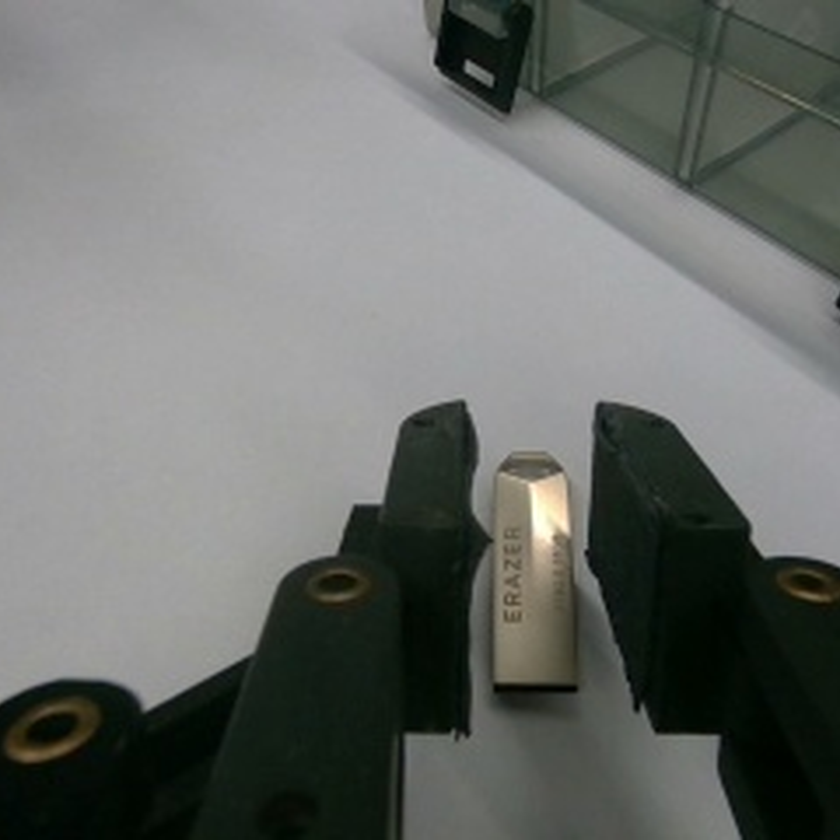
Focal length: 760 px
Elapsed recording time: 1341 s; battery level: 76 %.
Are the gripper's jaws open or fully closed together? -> The gripper's jaws are open, with a gap between them.
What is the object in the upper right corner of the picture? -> It is a transparent, glass-like container with internal dividers.
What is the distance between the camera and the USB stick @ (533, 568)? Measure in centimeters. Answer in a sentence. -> That's 10.8 cm.
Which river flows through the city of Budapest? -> The Danube.
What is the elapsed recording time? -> The elapsed recording time is 1341 seconds.
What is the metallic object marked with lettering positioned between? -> The two black gripper jaws.
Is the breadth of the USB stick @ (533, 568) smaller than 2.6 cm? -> yes
